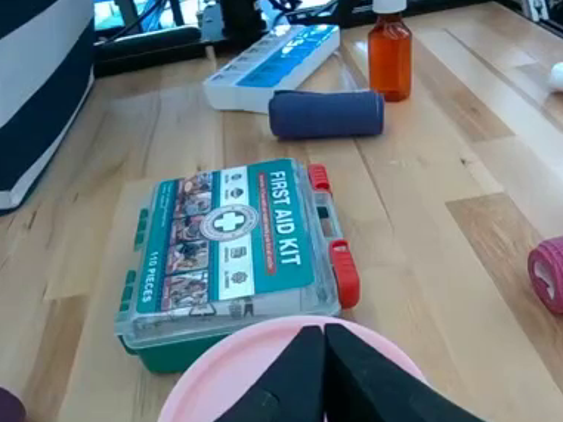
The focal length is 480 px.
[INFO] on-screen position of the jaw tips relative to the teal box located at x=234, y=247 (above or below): below
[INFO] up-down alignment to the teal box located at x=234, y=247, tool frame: 0.04m down
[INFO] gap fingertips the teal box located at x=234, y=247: 0.19m
